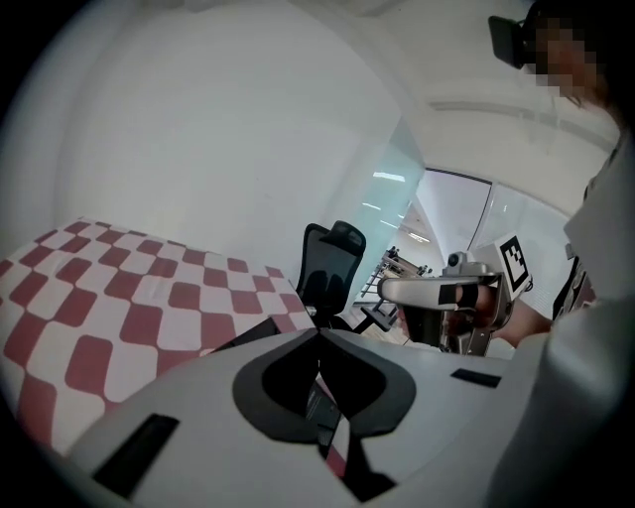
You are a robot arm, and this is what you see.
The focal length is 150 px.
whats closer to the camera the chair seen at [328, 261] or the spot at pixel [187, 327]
Looks like the spot at pixel [187, 327].
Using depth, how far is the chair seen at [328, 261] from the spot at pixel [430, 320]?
The distance is about 84.9 centimetres.
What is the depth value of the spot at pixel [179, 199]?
Its depth is about 69.3 centimetres.
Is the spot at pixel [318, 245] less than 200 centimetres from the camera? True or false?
true
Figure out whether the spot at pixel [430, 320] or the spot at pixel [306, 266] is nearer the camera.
The nearer one is the spot at pixel [430, 320].
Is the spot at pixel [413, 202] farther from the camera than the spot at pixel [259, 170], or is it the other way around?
The spot at pixel [413, 202] is more distant.
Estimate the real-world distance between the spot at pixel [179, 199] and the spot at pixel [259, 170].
About 53.7 centimetres, straight-line.
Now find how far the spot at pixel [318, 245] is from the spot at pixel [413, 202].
I get 240.1 centimetres.
